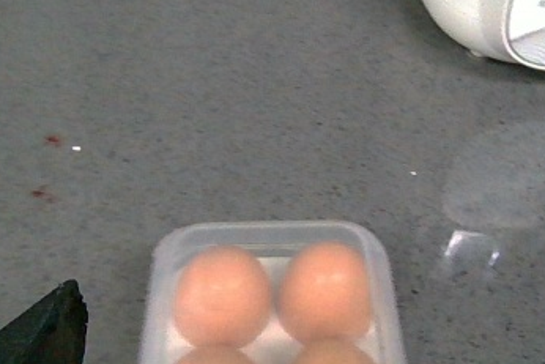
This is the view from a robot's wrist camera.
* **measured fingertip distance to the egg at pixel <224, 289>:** 147 millimeters
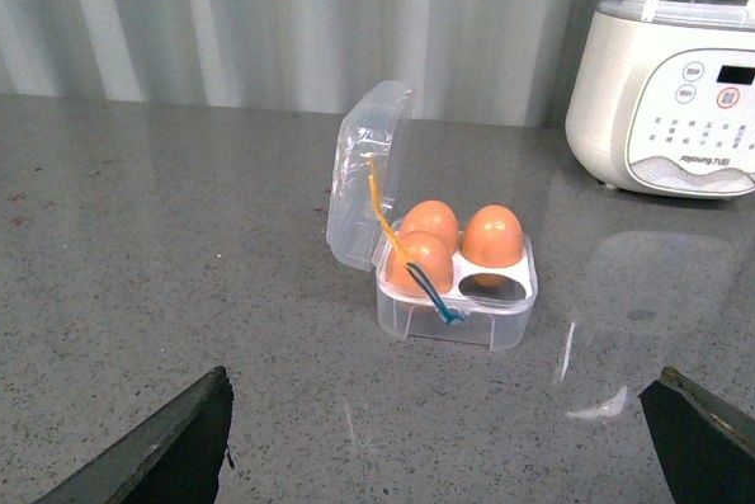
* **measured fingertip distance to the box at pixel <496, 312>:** 197 millimeters
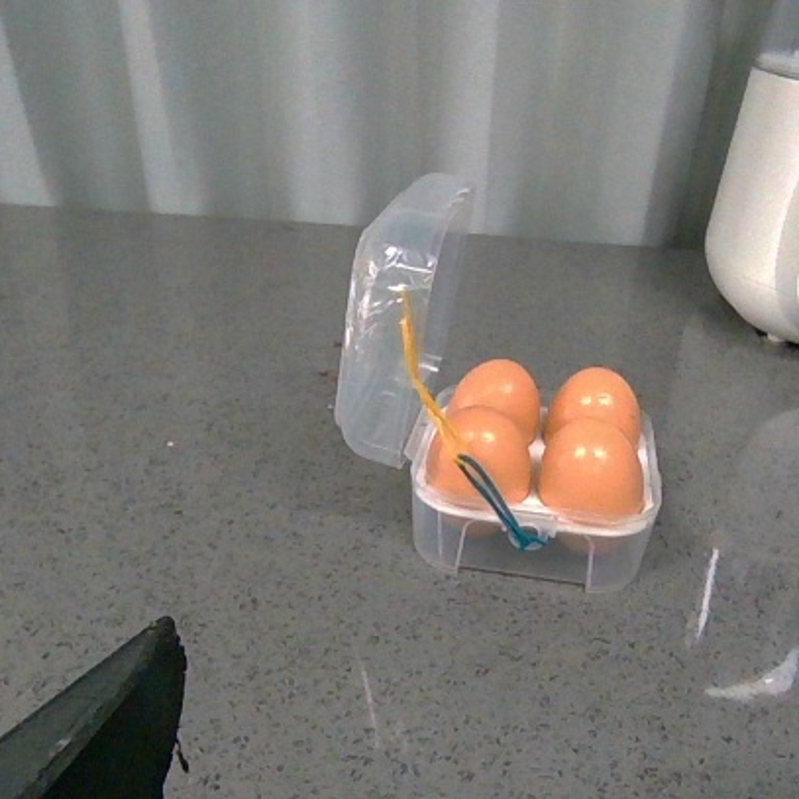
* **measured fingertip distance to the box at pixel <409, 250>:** 186 millimeters
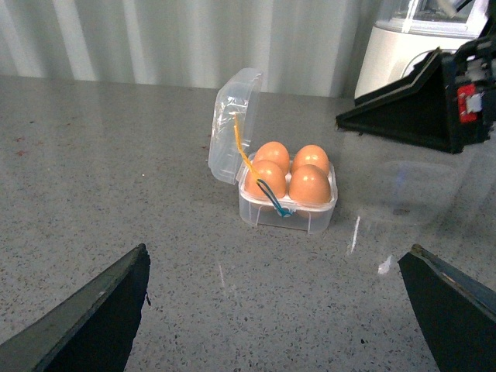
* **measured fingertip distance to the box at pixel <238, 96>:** 185 millimeters
